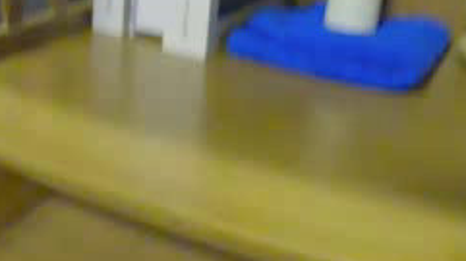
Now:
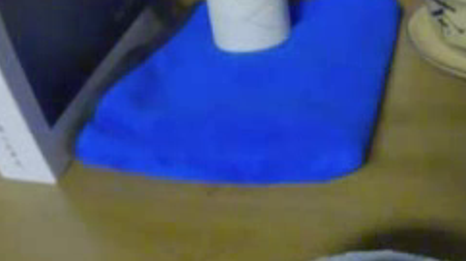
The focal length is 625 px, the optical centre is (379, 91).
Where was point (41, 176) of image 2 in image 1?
[196, 52]
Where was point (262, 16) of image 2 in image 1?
[363, 10]
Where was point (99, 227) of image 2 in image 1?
[229, 79]
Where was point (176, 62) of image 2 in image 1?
[300, 19]
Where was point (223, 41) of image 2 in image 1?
[331, 20]
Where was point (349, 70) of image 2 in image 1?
[413, 45]
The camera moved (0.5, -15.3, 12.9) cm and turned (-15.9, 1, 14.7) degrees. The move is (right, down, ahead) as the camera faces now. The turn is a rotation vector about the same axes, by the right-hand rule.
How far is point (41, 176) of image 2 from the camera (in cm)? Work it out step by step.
Match in image 1: (196, 52)
Lens distortion: too large to triangulate
Depth ~ 25.9 cm
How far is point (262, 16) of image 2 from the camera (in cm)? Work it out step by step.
Match in image 1: (363, 10)
Lens distortion: too large to triangulate
Depth ~ 31.9 cm
